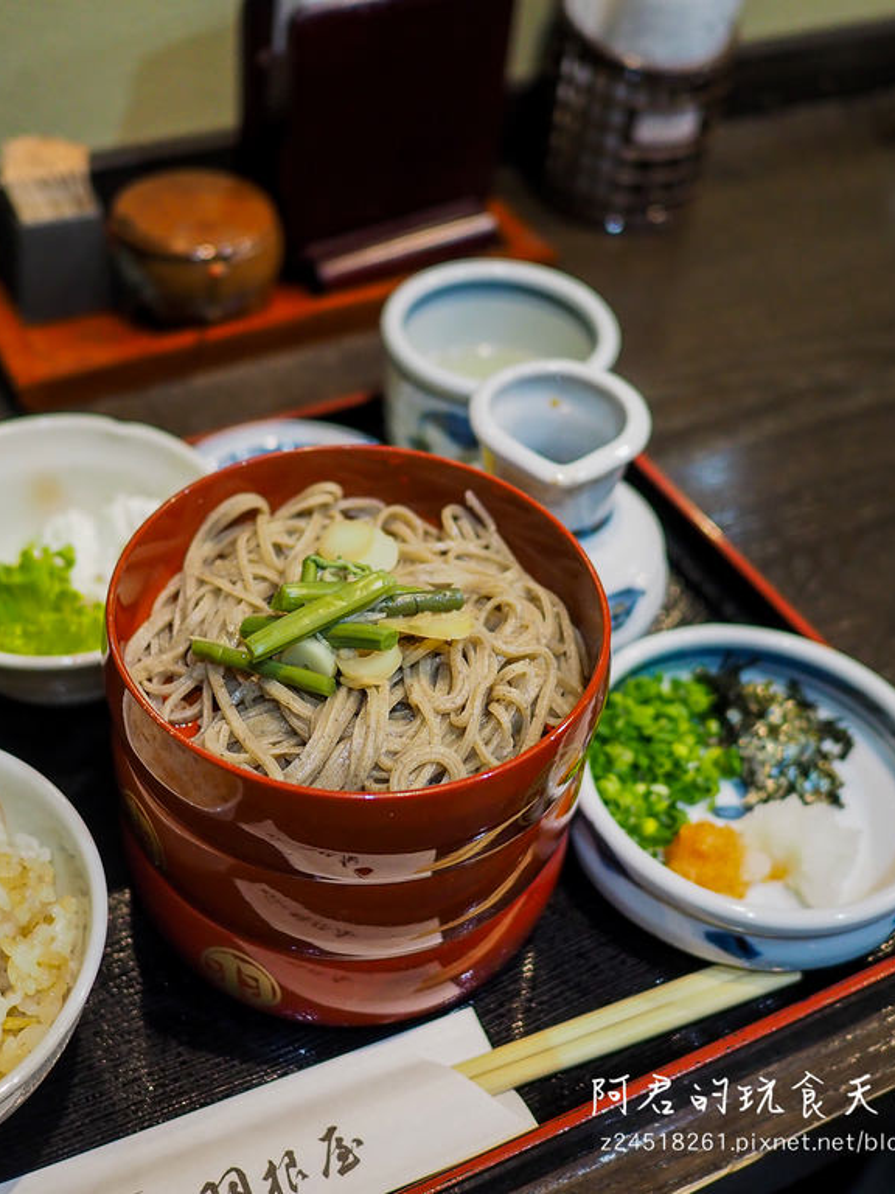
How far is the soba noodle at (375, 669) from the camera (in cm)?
33.0
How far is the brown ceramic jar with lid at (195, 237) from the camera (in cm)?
53.5
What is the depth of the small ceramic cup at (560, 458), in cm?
40.2
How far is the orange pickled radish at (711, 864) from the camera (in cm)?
36.0
